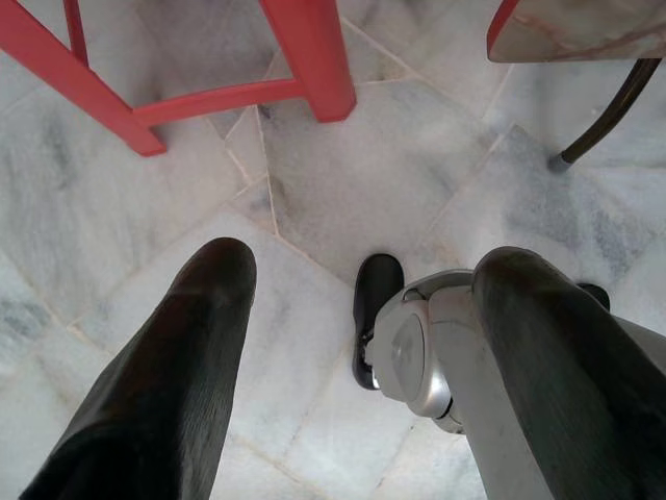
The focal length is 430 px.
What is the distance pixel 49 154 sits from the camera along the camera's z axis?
0.64 meters

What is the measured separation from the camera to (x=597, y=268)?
626 millimetres

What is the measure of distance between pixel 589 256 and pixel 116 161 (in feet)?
2.39

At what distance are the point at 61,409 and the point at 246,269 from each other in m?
0.73

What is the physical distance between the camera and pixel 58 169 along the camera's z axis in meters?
0.64

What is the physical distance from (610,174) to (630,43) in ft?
1.10

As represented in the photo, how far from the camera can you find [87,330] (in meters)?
0.65

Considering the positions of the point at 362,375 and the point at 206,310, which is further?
the point at 362,375

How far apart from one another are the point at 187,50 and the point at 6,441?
66.5 cm

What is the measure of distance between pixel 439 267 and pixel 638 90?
0.32 metres

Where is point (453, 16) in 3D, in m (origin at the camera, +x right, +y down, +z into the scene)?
(0.172, -0.344, 0.617)

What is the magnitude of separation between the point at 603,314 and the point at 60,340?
75.5cm

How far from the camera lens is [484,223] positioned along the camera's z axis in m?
0.63

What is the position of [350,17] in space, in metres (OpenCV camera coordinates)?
(0.020, -0.344, 0.621)

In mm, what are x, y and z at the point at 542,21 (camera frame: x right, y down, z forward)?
(147, -162, 297)

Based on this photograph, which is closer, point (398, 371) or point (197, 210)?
point (398, 371)

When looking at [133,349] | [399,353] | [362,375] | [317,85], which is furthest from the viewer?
[362,375]

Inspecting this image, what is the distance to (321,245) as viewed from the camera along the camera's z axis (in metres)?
0.63

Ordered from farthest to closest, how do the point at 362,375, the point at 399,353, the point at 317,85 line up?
the point at 362,375 > the point at 317,85 > the point at 399,353

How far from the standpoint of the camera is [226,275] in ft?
0.28

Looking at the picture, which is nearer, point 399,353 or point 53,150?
point 399,353

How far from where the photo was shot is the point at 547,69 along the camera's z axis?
61.6 centimetres

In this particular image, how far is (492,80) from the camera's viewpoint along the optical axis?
0.62 m
